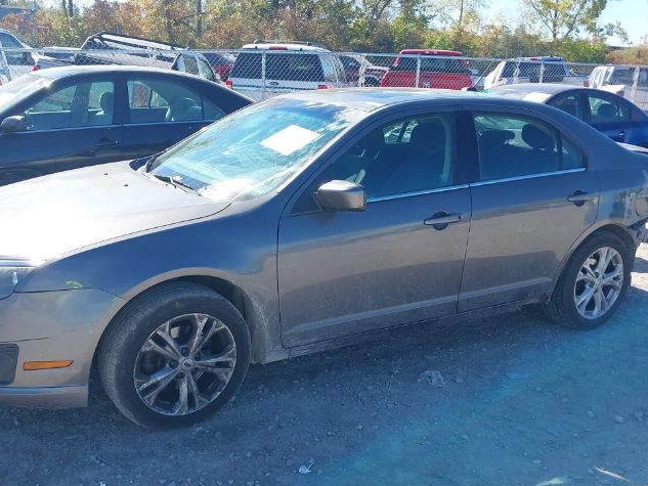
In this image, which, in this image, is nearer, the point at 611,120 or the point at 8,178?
the point at 8,178

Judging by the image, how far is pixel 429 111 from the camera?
14.1ft

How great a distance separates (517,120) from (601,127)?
589cm

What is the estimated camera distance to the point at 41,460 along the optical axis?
125 inches

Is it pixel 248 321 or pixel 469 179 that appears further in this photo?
pixel 469 179

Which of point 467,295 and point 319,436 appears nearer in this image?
point 319,436

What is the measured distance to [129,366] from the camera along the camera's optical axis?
3.24 metres

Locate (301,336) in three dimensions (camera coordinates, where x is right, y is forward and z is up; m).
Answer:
(-0.13, 3.79, -0.52)

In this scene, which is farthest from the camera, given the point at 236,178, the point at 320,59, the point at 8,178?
the point at 320,59

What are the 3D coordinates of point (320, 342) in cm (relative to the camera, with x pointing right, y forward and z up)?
(-2, 387, -57)

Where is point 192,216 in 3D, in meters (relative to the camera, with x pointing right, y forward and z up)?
(-0.68, 3.50, 0.14)

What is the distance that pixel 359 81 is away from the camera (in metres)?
17.2

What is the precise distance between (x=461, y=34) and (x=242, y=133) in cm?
3976

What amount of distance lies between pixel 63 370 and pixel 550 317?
3.50 metres

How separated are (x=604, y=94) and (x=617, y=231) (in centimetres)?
565

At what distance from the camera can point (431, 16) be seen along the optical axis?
42423 millimetres

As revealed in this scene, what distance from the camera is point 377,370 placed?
430 centimetres

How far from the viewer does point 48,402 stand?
3164mm

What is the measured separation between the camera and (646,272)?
22.0ft

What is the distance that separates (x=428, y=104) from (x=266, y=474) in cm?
244

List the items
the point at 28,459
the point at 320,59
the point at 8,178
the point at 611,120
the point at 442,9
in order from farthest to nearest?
the point at 442,9 > the point at 320,59 > the point at 611,120 > the point at 8,178 > the point at 28,459

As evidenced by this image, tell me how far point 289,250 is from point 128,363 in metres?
1.01

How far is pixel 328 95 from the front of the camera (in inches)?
182
